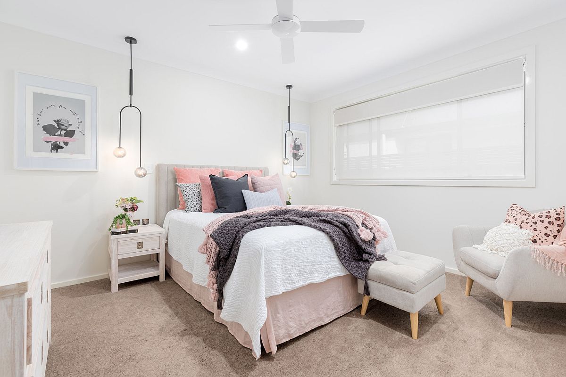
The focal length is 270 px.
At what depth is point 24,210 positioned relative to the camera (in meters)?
2.54

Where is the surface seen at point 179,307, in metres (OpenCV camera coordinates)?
(-0.86, 1.00, 2.27)

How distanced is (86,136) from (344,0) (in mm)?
2791

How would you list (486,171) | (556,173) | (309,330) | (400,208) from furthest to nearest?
(400,208), (486,171), (556,173), (309,330)

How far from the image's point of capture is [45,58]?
2639mm

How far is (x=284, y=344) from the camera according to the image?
1767 millimetres

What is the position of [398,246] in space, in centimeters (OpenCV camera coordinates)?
(155, 78, 365)

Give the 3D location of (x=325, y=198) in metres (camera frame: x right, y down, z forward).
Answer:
(0.73, 0.17, 4.69)

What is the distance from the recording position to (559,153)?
7.98 ft

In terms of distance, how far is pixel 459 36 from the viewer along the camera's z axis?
2.85 metres

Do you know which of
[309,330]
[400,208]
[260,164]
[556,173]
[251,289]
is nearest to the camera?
[251,289]

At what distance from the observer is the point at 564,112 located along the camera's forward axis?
7.90 feet

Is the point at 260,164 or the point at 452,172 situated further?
the point at 260,164

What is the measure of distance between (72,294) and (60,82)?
2056 mm

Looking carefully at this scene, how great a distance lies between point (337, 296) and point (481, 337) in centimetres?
96

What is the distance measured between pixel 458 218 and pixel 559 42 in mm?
1822

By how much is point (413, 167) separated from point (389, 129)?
639 millimetres

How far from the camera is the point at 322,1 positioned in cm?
229

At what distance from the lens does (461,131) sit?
3.10m

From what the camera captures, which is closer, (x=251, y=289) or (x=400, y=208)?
(x=251, y=289)

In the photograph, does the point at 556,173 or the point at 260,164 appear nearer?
the point at 556,173

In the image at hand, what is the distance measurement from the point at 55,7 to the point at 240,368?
3.22 m

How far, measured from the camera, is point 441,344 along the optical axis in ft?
5.75
